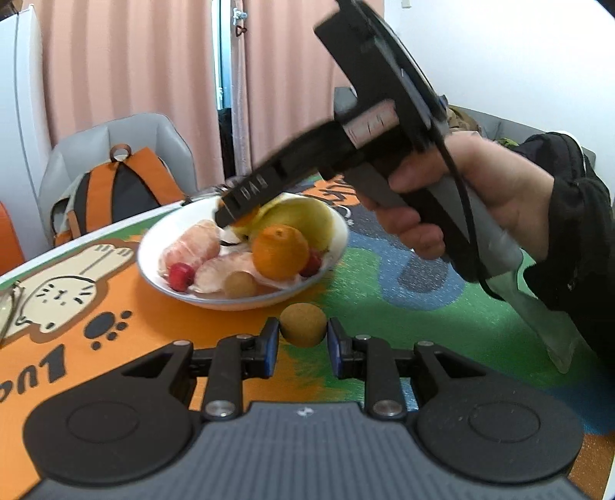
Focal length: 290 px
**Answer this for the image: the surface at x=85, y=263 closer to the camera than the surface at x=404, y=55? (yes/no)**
no

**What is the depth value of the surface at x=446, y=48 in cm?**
roughly 167.6 centimetres

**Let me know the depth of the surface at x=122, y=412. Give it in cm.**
roughly 4.8 centimetres

